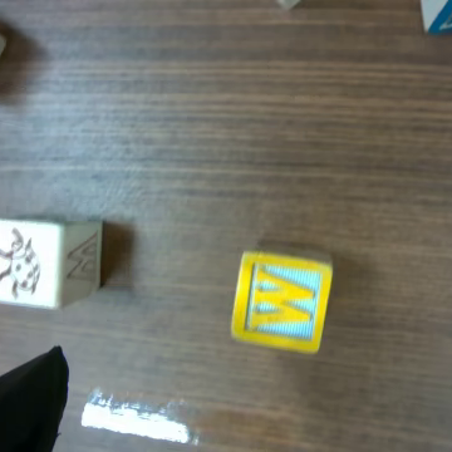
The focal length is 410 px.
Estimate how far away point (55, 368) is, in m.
0.090
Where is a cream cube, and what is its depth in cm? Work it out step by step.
Location: (42, 263)
Edge pixels: (43, 308), (45, 220)
Span in the image = sqrt((45 - 43)^2 + (308 - 220)^2) = 88 px
True span ≈ 3.2 cm
Depth = focal length * true span / span in the image = 410 * 3.2 / 88 = 14.9 cm
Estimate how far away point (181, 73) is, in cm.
16.3
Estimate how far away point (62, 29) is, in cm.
16.8
